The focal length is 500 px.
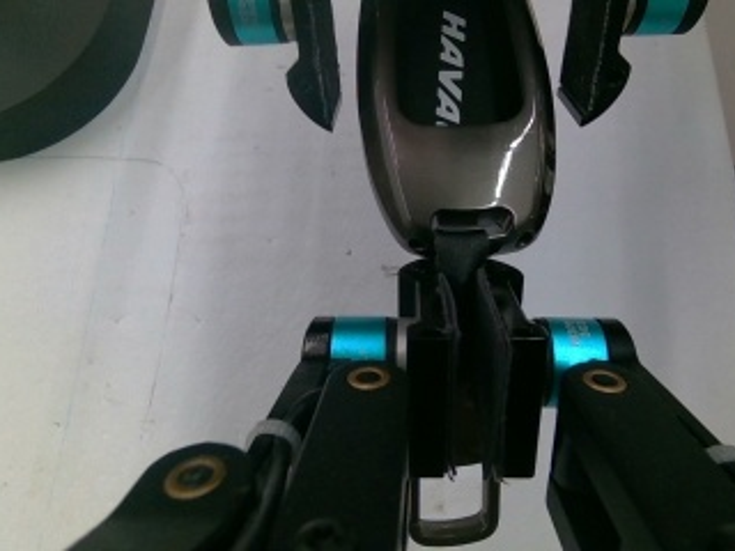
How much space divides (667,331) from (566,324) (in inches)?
6.53

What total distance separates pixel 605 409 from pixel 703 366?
0.182 meters

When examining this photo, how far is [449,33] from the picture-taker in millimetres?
98

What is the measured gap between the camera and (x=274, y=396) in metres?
0.216

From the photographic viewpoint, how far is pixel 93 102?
0.261 m

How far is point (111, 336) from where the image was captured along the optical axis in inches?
9.15

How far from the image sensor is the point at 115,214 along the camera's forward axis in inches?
9.85

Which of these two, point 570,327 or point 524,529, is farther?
point 524,529

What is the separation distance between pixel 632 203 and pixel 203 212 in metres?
0.204

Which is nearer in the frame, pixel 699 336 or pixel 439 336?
pixel 439 336

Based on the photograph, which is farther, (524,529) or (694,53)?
(694,53)

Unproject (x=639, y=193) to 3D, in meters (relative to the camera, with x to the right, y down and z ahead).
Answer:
(0.129, -0.039, 0.226)

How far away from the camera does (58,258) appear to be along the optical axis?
246 millimetres

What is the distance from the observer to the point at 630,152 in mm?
232

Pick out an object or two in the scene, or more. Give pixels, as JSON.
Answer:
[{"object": "narrow black strap", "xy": [467, 334]}, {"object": "metal ring", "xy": [449, 520]}]

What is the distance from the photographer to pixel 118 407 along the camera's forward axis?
0.223m

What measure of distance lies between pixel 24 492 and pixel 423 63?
0.234m

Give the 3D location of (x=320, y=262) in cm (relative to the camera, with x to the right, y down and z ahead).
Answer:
(-2.1, -0.6, 23.2)
